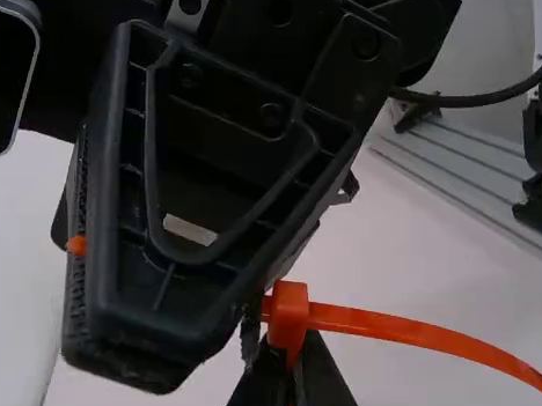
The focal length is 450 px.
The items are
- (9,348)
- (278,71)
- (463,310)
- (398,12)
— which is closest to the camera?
(278,71)

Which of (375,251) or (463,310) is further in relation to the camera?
(375,251)

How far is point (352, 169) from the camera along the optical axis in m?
0.87

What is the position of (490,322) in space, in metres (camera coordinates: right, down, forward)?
(0.223, 0.121, 0.453)

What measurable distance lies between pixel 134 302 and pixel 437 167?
690 mm

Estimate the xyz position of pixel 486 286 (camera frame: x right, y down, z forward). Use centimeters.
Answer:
(23.9, 9.2, 49.3)

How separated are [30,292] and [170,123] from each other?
2.858 ft

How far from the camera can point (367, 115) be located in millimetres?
121

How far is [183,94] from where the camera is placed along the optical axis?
10.9 centimetres

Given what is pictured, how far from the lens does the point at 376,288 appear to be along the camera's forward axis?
572 mm

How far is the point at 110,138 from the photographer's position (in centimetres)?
7.7

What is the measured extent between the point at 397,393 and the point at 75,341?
0.44m

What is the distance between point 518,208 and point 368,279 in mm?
200

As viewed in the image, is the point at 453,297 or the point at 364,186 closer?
the point at 453,297

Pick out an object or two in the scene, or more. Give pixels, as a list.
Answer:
- cable tie [430,339]

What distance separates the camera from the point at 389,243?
24.97 inches

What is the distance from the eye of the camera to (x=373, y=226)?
2.247 feet

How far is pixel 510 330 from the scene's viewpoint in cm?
43.5
